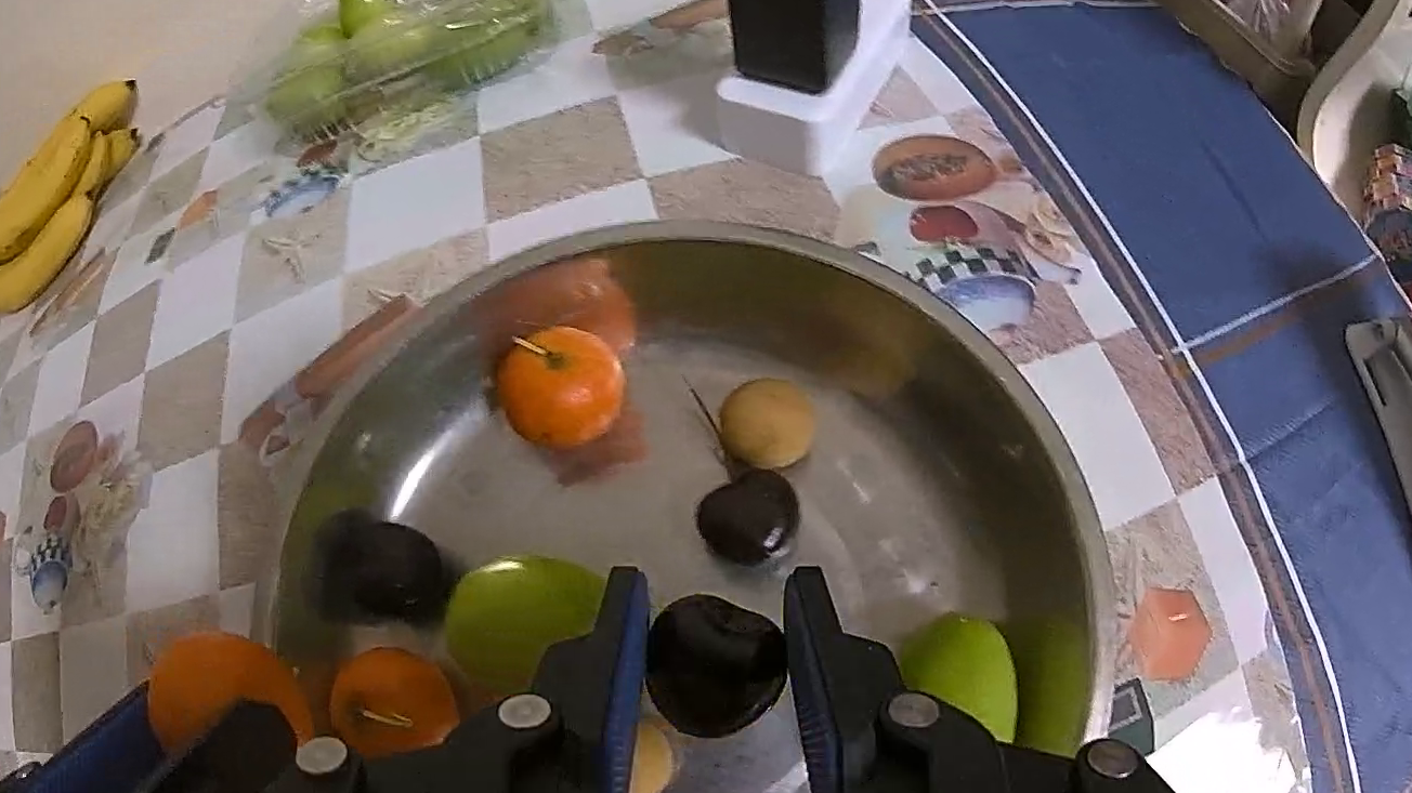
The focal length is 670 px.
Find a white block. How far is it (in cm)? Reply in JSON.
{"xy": [797, 122], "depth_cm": 22.8}
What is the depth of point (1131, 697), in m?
0.155
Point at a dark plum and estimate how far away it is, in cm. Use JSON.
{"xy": [715, 663], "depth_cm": 11.7}
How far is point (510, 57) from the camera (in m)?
0.287
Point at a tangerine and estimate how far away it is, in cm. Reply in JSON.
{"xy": [561, 382], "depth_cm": 18.7}
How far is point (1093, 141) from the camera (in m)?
0.248
